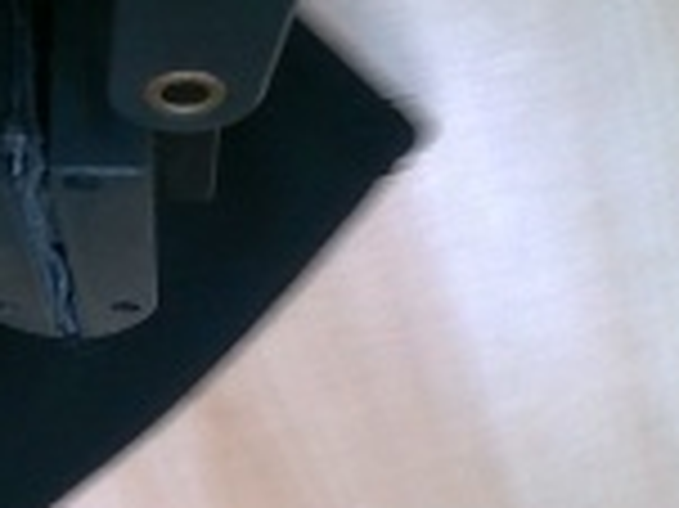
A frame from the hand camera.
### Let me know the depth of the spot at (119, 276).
Approximately 8.8cm.

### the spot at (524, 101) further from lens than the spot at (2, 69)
Yes.

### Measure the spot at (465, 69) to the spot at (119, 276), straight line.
Best guess: 6.7cm.

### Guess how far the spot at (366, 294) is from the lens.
Estimated at 14.8cm.

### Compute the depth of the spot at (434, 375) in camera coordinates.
I'd say 15.7cm.

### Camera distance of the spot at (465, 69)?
About 13.8cm from the camera.

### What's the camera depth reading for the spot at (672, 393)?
17.0cm from the camera.

